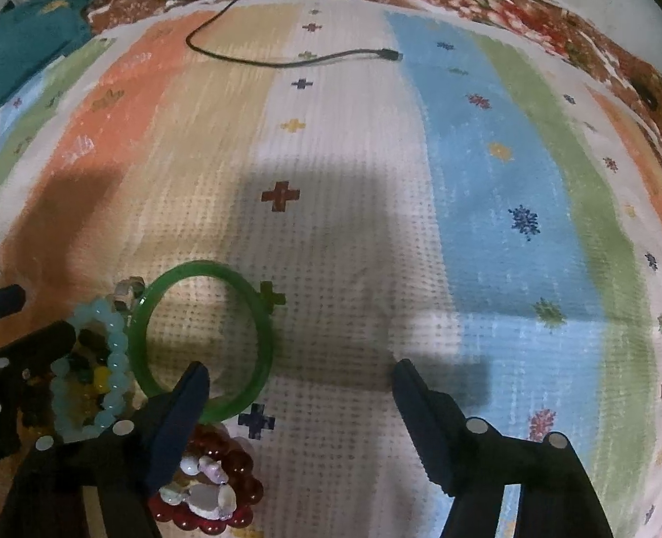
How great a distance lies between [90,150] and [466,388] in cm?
29.9

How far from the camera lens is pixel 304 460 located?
0.353 feet

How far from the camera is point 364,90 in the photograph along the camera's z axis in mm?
199

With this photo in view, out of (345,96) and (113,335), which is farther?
(345,96)

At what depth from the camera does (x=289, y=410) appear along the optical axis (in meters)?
0.12

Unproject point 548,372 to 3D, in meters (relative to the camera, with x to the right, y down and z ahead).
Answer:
(0.115, 0.050, 0.122)

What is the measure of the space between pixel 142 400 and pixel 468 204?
0.20 m

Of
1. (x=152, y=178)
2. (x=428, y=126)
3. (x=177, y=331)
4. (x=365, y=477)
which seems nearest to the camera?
(x=365, y=477)

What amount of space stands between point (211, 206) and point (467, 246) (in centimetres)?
13.8

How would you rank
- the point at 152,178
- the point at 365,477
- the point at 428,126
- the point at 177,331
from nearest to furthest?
the point at 365,477, the point at 177,331, the point at 152,178, the point at 428,126

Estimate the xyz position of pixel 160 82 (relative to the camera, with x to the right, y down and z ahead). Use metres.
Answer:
(-0.150, -0.176, 0.207)

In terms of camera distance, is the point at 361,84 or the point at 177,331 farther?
the point at 361,84

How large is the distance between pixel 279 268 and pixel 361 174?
2.79 inches

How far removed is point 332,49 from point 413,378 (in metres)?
0.27

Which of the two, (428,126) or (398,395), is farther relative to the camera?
(428,126)

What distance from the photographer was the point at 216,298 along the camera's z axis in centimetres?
13.4

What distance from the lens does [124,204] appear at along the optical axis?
0.15 metres

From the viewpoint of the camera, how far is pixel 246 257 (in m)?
0.14

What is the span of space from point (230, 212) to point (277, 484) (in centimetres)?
13.5

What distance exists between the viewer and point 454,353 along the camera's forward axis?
0.12m

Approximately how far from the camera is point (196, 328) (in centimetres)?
12.8

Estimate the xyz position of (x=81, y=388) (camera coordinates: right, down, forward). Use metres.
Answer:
(-0.125, 0.059, 0.106)

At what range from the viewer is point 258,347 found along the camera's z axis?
12.6 centimetres
